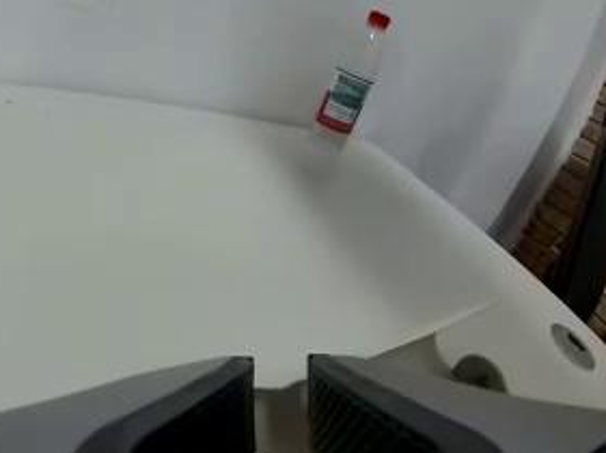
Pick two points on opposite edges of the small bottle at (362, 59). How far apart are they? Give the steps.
True span ~ 22.0 cm
Edge pixels: (325, 140), (383, 15)
Apparent span = sqrt((383 - 325)**2 + (140 - 15)**2) = 138 px
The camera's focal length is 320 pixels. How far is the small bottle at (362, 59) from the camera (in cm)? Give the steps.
Distance = focal length * true span / apparent span = 320 * 22.0 / 138 = 51.0 cm
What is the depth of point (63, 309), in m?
0.16
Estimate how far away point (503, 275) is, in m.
0.36
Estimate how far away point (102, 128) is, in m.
0.36
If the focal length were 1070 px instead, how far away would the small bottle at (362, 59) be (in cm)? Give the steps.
Distance = focal length * true span / apparent span = 1070 * 22.0 / 138 = 170.6 cm
